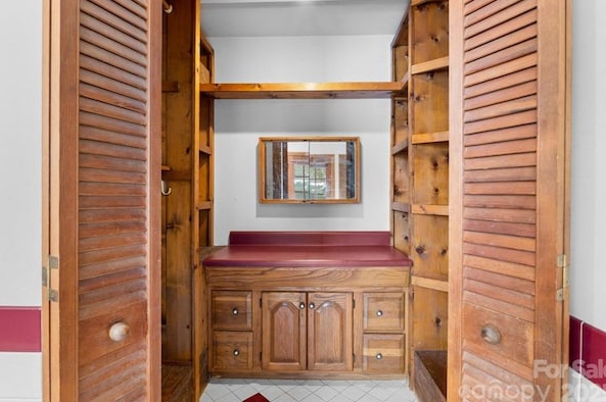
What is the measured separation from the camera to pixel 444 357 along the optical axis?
1.75 m

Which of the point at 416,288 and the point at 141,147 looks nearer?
the point at 141,147

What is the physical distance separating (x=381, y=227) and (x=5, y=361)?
209 centimetres

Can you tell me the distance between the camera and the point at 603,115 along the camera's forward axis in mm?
665

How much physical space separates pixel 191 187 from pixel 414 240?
4.52 feet

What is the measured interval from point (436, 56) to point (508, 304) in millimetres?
1599

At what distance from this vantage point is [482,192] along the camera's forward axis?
2.68 ft

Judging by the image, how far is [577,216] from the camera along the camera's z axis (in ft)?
2.35

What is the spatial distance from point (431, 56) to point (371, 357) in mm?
1918

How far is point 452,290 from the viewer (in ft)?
2.91

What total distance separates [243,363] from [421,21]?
243cm

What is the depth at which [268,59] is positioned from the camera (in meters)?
2.37

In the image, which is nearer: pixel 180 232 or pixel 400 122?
pixel 180 232

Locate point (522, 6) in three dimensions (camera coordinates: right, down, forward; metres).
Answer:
(0.55, -0.49, 0.73)

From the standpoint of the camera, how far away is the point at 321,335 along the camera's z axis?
6.18 feet

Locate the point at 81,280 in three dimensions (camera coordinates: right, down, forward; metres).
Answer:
(-0.54, 0.19, 0.75)

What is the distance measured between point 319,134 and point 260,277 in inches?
46.3

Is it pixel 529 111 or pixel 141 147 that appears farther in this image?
pixel 141 147

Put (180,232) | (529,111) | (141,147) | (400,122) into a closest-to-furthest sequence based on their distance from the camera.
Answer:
(529,111) → (141,147) → (180,232) → (400,122)

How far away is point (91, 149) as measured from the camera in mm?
764

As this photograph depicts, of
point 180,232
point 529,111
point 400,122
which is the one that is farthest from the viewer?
point 400,122

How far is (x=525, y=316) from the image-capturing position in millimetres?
728

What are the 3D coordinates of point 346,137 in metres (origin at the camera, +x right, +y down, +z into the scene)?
(0.35, -0.50, 2.31)
